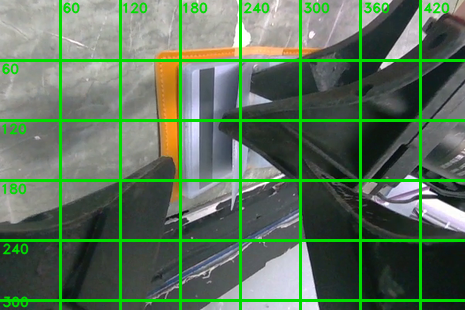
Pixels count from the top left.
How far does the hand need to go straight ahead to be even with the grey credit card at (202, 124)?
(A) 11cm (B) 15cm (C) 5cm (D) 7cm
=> C
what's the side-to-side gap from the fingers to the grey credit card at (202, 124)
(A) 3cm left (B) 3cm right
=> A
